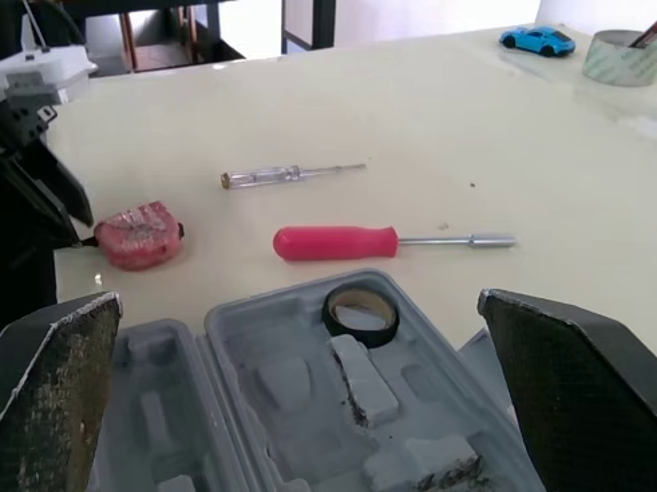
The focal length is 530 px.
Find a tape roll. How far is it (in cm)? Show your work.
Position in the image: (352, 304)
Endpoints: (324, 302), (397, 327)
Size in the image = √((397 − 324)² + (327 − 302)²) = 77 px
Physical size ≈ 4.4 cm
Depth = focal length × physical size / size in the image = 530 × 4.4 / 77 = 30.3 cm
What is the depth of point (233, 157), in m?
0.496
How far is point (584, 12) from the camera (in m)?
0.768
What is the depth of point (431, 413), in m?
0.253
